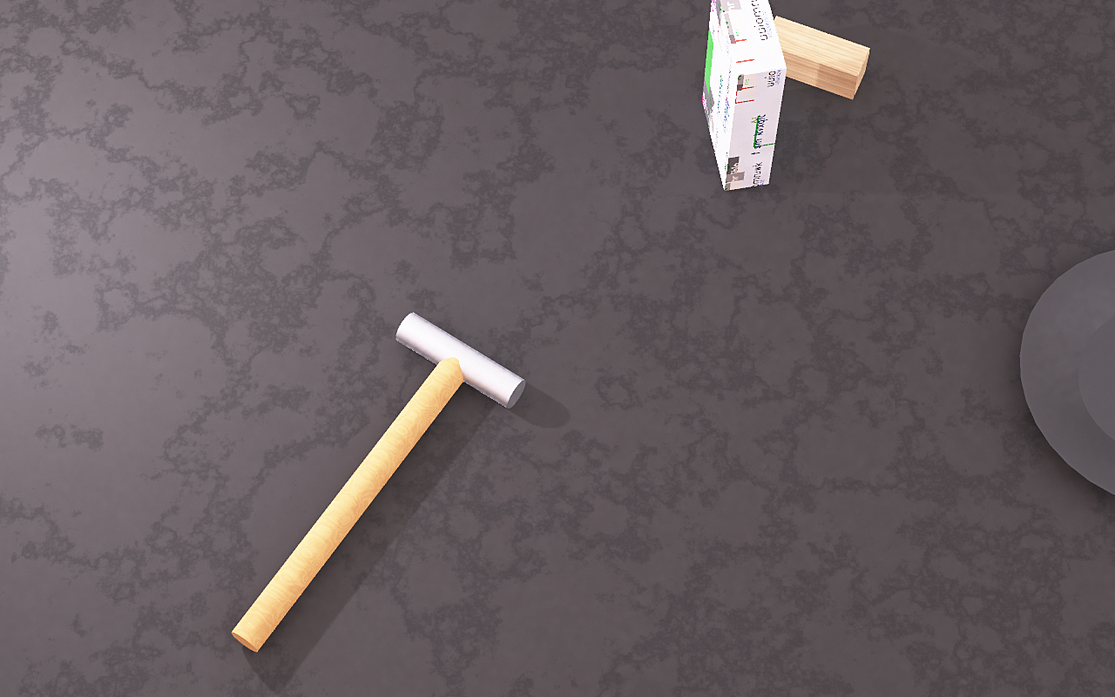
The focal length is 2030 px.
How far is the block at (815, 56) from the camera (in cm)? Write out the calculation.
Real span ≈ 4.6 cm
Opposite edges: (806, 82), (824, 32)
Apparent span = √((824 − 806)² + (82 − 32)²) = 53 px
Distance from the camera = focal length × real span / apparent span = 2030 × 4.6 / 53 = 176.2 cm
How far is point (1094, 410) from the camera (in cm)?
162.7
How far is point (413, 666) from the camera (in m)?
1.54
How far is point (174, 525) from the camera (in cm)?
159.7
